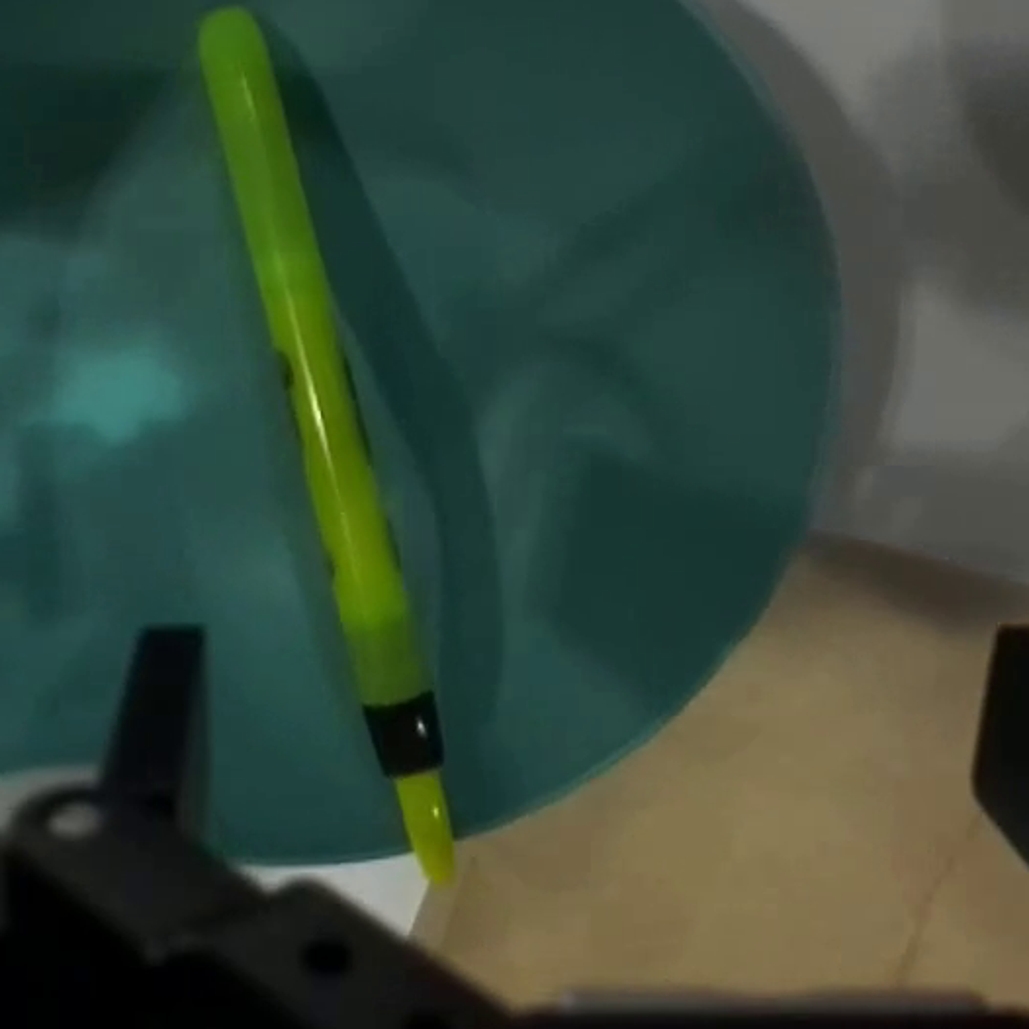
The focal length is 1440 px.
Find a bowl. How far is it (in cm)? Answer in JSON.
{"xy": [18, 372], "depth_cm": 27.2}
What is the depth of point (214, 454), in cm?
29.1
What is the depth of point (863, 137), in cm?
27.8
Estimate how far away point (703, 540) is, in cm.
26.4
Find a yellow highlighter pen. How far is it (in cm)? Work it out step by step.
Position in the image: (374, 607)
Edge pixels: (219, 9), (443, 881)
Apparent size = √((443 − 219)² + (881 − 9)²) = 900 px
Actual size ≈ 16.2 cm
Depth = focal length × actual size / apparent size = 1440 × 16.2 / 900 = 25.9 cm
